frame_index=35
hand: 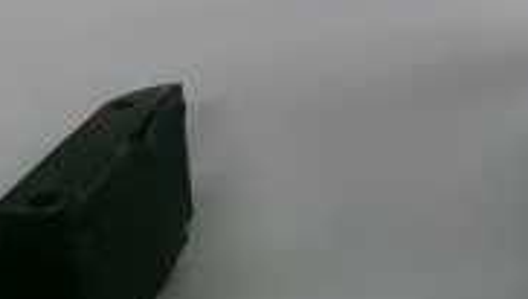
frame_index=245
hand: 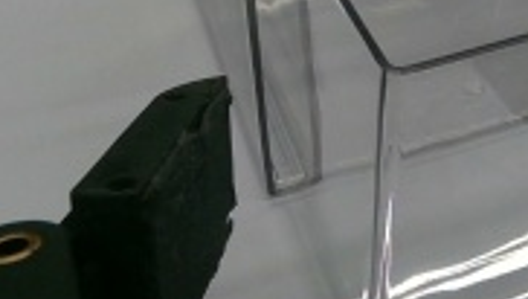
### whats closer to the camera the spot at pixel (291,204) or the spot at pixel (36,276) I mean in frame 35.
The spot at pixel (36,276) is closer.

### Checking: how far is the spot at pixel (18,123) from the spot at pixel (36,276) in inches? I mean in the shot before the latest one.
That's roughly 2.5 in.

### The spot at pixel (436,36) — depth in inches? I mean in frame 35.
4.8 in from the camera.

